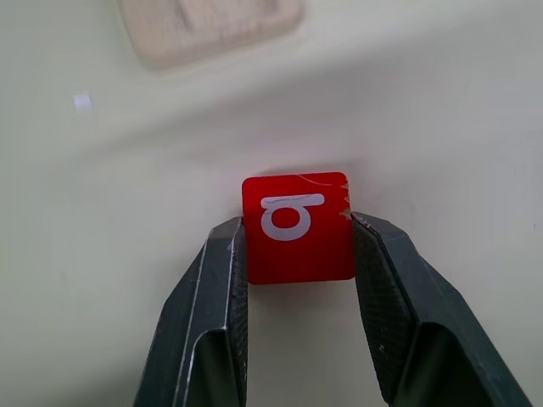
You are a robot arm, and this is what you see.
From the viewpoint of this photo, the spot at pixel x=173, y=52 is 12 cm away.
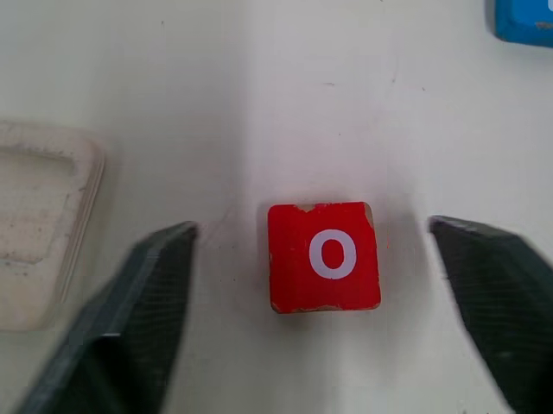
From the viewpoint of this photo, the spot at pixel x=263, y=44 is 13 cm away.
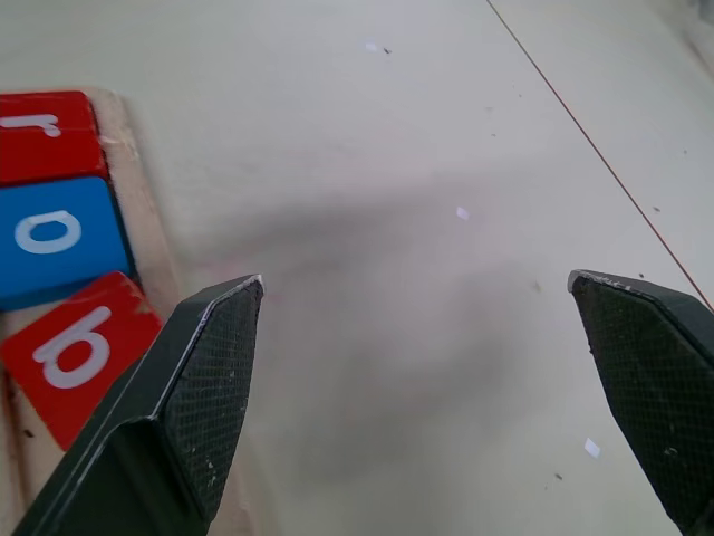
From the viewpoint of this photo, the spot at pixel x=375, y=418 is 12 cm away.
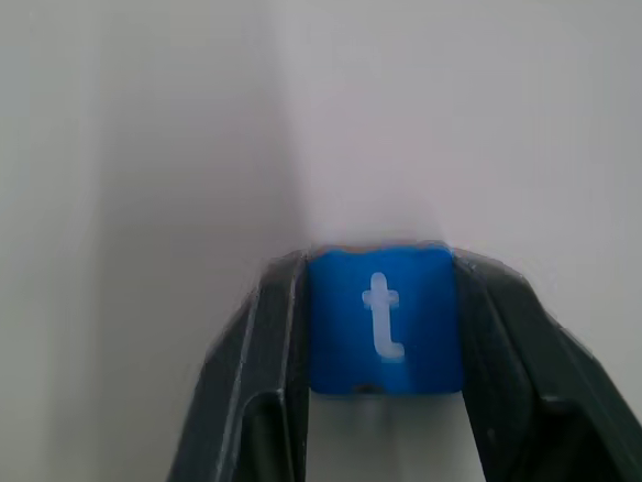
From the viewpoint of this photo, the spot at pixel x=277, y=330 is 7 cm away.
